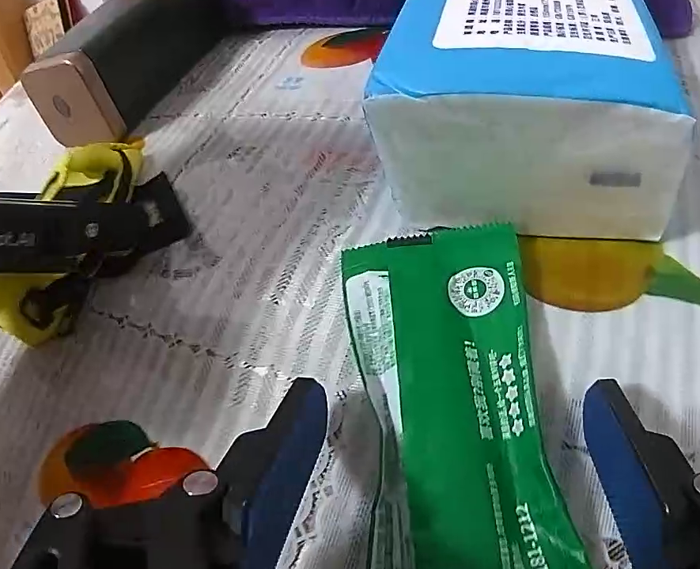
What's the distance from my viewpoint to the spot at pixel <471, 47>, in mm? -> 120 millimeters
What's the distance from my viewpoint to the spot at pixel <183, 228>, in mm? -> 186 millimeters
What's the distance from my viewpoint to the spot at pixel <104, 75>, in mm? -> 229 millimeters
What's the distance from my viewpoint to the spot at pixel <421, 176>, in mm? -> 139 millimeters
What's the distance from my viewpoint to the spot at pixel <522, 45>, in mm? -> 116 millimeters
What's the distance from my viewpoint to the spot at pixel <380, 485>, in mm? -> 115 millimeters
